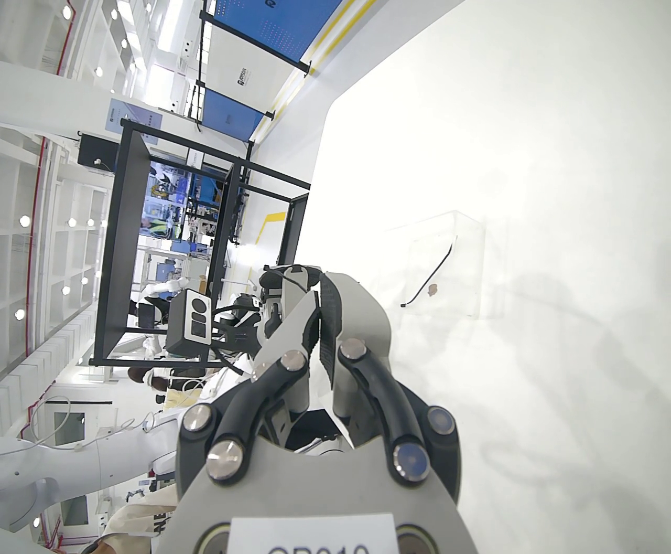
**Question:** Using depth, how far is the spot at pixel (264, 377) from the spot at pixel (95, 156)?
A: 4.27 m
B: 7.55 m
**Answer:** A

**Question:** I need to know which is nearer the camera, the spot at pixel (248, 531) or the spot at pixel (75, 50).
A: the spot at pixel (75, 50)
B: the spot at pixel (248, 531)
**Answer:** B

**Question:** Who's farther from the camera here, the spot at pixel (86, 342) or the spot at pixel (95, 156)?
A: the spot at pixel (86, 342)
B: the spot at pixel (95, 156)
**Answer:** A

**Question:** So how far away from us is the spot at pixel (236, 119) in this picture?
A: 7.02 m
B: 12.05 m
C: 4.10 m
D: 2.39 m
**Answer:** C

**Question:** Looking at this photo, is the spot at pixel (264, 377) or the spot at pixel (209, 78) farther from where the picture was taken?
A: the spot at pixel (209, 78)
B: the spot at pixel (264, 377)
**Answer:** A

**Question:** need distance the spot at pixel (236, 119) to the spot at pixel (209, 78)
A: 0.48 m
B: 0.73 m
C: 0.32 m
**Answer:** B

